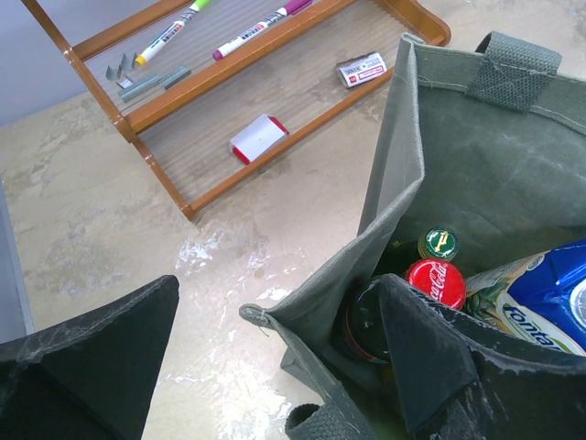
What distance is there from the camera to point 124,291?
45.3 cm

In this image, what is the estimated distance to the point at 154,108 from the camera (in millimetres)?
360

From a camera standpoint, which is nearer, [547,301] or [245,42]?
[547,301]

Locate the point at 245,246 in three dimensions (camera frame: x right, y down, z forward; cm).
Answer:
(-6.8, 3.0, 47.0)

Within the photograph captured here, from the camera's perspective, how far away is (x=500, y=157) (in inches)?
10.12

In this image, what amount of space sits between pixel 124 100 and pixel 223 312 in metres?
0.264

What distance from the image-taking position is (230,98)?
1.844ft

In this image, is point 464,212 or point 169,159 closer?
point 464,212

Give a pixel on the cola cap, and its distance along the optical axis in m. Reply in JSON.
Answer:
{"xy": [437, 282], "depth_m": 0.159}

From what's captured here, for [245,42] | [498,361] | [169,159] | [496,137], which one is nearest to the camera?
[498,361]

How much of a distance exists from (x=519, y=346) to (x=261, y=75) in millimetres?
577

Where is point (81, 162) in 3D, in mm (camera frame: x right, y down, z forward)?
(-323, -91, 528)

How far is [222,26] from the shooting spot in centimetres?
40.4

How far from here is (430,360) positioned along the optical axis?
0.094 metres

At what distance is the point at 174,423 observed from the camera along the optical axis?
395 mm

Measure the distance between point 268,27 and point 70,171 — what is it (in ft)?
1.180

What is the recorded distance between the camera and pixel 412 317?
0.352 feet

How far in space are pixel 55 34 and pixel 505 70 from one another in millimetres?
399
